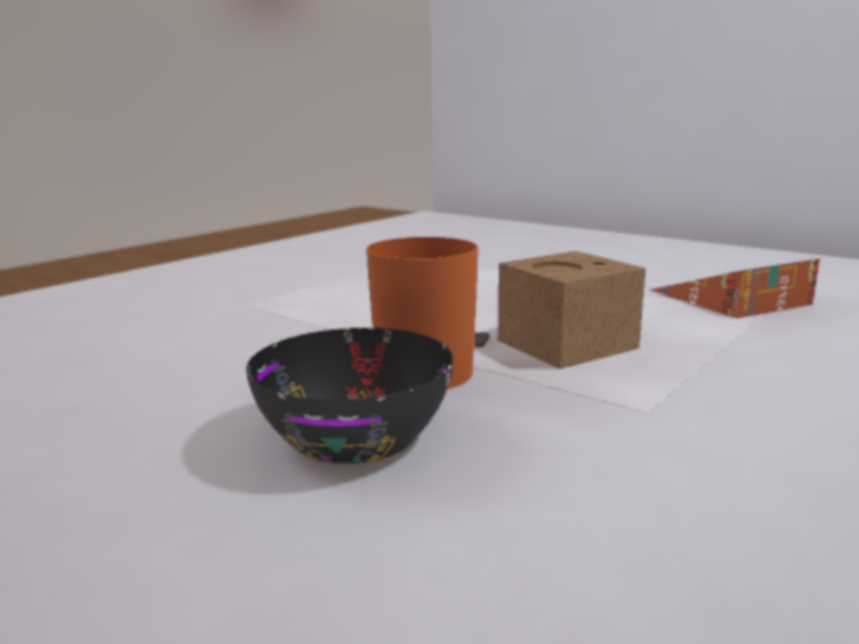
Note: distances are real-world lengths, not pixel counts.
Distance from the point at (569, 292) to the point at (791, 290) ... 24.6cm
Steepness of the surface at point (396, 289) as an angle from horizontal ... 88°
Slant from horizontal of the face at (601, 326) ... 90°
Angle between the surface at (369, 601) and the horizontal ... 0°
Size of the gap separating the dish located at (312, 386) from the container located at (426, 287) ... 0.7cm
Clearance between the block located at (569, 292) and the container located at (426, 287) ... 4.3cm
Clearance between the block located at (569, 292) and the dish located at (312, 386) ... 10.2cm
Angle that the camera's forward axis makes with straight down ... 72°
